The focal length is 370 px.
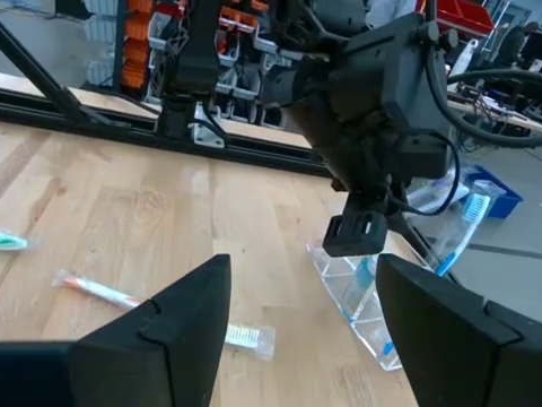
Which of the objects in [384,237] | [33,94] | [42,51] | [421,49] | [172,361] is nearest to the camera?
[172,361]

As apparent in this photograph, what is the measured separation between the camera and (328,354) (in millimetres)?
346

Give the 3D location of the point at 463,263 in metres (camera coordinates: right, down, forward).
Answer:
(1.180, 0.371, 2.235)

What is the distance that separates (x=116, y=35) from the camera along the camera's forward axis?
2.36m

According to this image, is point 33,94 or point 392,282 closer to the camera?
point 392,282

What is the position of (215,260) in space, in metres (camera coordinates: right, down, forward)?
(-0.015, 0.016, 0.099)

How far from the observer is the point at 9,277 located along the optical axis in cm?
31.7

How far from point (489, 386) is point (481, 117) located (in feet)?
9.79

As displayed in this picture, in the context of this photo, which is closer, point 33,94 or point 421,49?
point 421,49

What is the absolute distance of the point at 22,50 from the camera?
48.4 centimetres

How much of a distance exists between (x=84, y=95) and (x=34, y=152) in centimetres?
20.8

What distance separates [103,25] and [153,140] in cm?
227.9

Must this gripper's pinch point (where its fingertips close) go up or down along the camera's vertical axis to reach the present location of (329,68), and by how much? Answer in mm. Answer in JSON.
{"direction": "up", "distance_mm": 122}

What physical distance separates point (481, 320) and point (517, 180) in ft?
15.32

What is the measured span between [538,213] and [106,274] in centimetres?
393.9

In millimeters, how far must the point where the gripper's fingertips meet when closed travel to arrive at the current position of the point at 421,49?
202

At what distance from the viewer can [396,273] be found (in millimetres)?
92

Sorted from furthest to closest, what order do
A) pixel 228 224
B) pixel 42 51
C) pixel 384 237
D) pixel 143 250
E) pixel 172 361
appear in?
pixel 42 51, pixel 228 224, pixel 143 250, pixel 384 237, pixel 172 361

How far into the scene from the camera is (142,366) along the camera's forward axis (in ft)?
0.16

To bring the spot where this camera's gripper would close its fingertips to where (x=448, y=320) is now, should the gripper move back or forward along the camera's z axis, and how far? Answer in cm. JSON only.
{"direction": "back", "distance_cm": 3.8}

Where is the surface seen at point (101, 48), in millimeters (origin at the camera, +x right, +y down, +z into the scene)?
(-1157, -1055, 2463)

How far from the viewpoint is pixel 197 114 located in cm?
61.2

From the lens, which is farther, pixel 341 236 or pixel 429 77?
pixel 341 236

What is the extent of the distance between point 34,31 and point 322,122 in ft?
12.98

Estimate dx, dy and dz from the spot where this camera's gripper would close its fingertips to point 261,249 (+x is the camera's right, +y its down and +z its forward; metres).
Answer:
(-0.022, 0.037, 0.339)

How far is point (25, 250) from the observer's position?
34.7 centimetres

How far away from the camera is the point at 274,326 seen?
0.36 meters
